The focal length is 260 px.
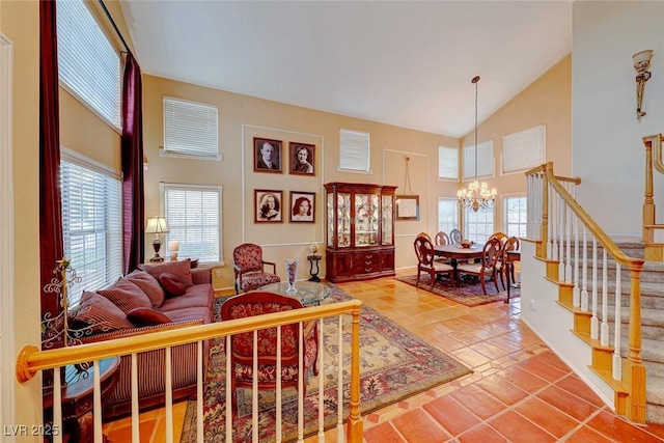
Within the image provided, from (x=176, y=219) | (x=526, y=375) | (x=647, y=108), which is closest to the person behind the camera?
(x=526, y=375)

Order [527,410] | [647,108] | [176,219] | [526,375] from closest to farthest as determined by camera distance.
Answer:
[527,410]
[526,375]
[647,108]
[176,219]

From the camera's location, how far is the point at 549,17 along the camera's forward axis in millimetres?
4156

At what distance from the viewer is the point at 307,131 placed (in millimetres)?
5617

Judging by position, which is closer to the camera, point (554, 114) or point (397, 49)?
point (397, 49)

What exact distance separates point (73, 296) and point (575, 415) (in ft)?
14.0

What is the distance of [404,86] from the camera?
5.18m

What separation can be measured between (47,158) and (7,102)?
121 centimetres

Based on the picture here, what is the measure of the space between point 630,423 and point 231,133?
5983mm

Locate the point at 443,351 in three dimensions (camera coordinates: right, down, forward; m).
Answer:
(1.19, 1.38, 2.73)

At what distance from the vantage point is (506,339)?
297 cm

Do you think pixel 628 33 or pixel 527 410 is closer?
pixel 527 410

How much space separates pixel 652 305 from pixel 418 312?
7.46 feet

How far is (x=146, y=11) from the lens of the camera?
3354mm

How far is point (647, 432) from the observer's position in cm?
171

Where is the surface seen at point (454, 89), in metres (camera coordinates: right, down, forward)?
(2.67, -2.86, 5.55)

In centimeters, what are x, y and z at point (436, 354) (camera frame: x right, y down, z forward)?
(108, 138, 265)

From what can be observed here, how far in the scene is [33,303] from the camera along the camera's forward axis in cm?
102

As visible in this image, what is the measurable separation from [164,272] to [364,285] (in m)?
3.55

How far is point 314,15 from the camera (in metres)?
3.54

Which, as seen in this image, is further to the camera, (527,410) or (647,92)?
(647,92)

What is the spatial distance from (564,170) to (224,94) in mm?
6959

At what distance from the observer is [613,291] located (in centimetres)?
246
